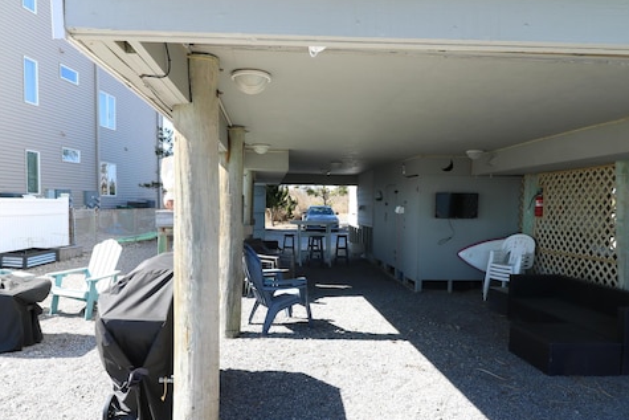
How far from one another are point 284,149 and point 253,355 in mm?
4037

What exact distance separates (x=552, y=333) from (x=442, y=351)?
0.99 metres

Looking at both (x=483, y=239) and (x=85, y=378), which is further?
(x=483, y=239)

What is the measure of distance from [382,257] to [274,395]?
23.5 feet

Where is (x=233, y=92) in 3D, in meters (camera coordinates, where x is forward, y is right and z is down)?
(3.90, -0.66, -0.96)

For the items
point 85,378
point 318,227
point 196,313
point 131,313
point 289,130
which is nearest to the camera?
point 196,313

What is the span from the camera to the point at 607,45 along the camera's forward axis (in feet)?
6.15

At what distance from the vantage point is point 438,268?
7.84 meters

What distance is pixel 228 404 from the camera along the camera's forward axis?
325cm

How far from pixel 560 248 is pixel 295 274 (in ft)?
14.2

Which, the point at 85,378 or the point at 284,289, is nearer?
the point at 85,378

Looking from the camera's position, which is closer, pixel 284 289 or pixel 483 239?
pixel 284 289

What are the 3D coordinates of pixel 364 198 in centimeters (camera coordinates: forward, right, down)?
(1281, 137, -32)

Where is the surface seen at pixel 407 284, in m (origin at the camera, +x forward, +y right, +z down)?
(8.26, 1.64, 1.32)

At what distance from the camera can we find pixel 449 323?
5.60 meters

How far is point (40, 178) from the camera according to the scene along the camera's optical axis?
12.6 metres

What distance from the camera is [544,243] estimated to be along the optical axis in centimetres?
716

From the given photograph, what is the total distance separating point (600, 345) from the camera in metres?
3.99

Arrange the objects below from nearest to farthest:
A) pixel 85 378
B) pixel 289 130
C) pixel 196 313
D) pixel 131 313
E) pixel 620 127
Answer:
1. pixel 196 313
2. pixel 131 313
3. pixel 85 378
4. pixel 620 127
5. pixel 289 130

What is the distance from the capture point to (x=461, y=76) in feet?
10.6

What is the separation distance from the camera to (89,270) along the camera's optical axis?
5.99 m

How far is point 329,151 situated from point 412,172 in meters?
1.51

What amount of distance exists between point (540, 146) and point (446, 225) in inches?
89.3
